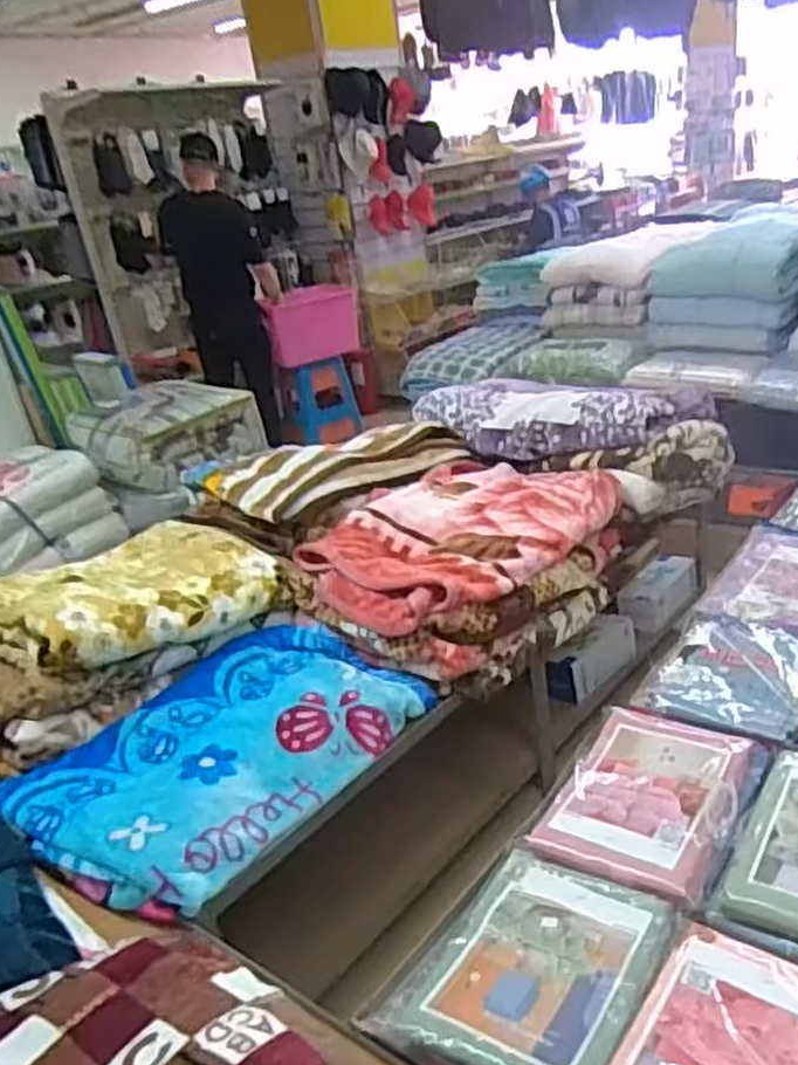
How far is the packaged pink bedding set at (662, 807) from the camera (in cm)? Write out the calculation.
Edges: (681, 723), (611, 879)
Actual size ≈ 27.6 cm
Apparent size = √((681 − 611)² + (879 − 723)²) = 171 px
Focal length ≈ 880 px
Distance from the camera = focal length × actual size / apparent size = 880 × 27.6 / 171 = 142.0 cm
